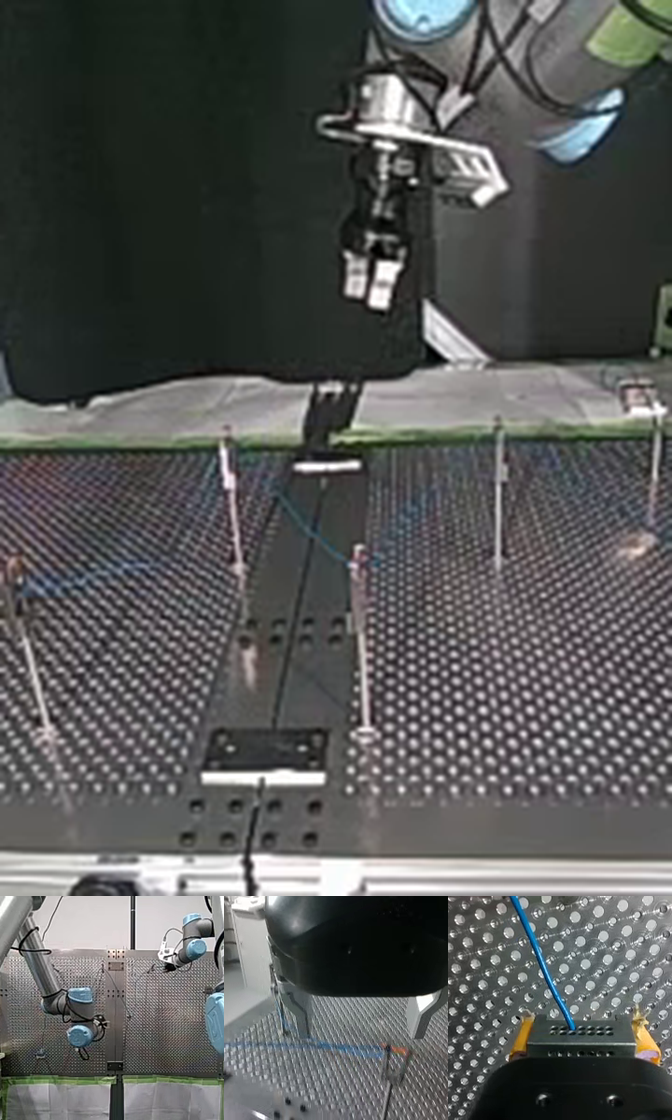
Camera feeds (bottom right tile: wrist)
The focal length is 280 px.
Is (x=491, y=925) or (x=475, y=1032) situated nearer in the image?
(x=491, y=925)

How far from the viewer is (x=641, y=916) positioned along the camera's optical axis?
0.227 meters

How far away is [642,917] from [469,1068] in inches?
9.15

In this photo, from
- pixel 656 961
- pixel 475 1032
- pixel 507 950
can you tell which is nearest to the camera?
pixel 656 961

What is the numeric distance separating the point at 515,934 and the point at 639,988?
12.0cm

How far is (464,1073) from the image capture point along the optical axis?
315 millimetres

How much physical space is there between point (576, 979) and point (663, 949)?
8.0 centimetres

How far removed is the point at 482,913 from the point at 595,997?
0.404ft

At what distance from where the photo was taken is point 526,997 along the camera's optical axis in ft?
0.894

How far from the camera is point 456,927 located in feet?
0.850

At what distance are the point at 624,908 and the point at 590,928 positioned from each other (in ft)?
0.104

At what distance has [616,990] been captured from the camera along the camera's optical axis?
253 mm

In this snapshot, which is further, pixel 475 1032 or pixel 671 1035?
pixel 475 1032

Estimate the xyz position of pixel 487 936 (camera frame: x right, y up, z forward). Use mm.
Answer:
(-65, 64, 258)

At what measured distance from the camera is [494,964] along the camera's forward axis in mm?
265

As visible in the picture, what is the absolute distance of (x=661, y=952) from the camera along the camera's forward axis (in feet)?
0.768

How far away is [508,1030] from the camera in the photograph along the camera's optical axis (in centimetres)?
28.9

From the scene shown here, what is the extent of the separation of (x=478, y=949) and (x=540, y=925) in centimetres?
6.3

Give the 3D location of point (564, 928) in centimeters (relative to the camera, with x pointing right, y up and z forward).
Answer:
(0.4, 6.8, 24.2)

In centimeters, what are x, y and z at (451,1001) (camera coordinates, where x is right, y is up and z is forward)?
(-10.7, 0.7, 28.6)

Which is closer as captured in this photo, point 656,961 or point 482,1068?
point 656,961

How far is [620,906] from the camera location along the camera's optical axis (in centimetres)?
22.8

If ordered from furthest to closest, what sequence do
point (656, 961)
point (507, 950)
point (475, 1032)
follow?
point (475, 1032)
point (507, 950)
point (656, 961)
